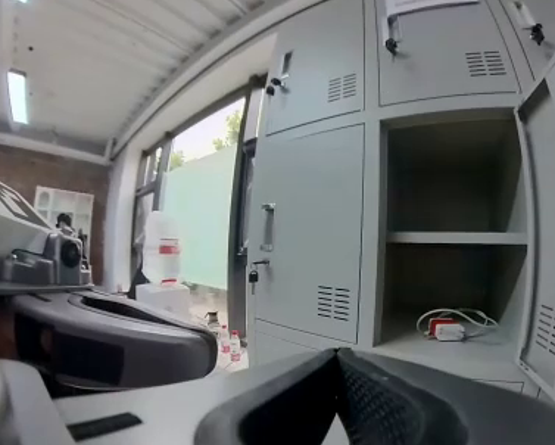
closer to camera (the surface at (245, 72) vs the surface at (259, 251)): surface at (259, 251)
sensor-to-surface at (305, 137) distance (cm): 47
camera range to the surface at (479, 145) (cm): 37
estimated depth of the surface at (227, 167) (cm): 197
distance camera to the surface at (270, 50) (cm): 156
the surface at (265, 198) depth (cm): 53
